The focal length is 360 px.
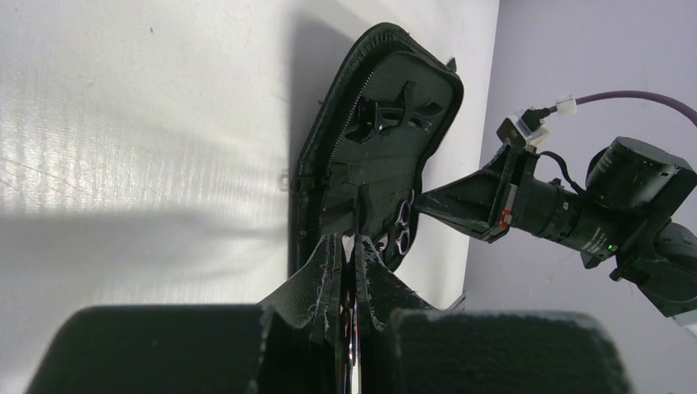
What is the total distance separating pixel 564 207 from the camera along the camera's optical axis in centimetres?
34.8

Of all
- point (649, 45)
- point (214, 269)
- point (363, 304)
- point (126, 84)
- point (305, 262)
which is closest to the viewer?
point (363, 304)

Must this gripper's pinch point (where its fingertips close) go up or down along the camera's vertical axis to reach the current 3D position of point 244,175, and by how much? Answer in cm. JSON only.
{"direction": "up", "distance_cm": 3.1}

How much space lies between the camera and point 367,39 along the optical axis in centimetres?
18.0

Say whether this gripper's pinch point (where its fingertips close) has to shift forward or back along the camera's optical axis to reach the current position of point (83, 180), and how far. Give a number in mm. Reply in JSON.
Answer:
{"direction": "back", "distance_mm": 37}

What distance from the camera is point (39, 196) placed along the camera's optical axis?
103mm

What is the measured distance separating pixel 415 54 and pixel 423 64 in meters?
0.02

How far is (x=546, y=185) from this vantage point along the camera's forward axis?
357 mm

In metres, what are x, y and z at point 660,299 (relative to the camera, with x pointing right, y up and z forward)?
(0.297, -0.095, 0.328)

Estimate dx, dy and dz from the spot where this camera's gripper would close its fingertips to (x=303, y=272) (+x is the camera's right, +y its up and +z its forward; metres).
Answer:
(-0.012, -0.002, -0.053)

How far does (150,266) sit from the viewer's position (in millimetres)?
136

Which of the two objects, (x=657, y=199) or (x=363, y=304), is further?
(x=657, y=199)

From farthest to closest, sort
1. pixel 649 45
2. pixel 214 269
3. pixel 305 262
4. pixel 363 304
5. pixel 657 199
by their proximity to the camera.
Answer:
1. pixel 649 45
2. pixel 657 199
3. pixel 305 262
4. pixel 214 269
5. pixel 363 304

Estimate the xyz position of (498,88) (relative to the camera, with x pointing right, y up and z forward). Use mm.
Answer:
(333, 253, 781)

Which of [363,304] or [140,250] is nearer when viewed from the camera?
[363,304]

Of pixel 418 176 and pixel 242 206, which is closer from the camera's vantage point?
pixel 242 206

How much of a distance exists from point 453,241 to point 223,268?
519 mm

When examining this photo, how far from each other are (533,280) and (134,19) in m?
0.83

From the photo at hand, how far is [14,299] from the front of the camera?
10.1cm

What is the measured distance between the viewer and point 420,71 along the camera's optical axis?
24.4cm

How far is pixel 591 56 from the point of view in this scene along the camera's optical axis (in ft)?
2.32

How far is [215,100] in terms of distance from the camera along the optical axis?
0.507ft

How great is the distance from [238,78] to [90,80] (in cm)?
6.4

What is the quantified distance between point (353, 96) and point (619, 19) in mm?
795

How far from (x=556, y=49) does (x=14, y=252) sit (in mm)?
898

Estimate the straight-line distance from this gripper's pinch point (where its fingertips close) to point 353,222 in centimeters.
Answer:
12.1

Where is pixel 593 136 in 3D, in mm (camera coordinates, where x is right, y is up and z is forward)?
(500, 131, 707)
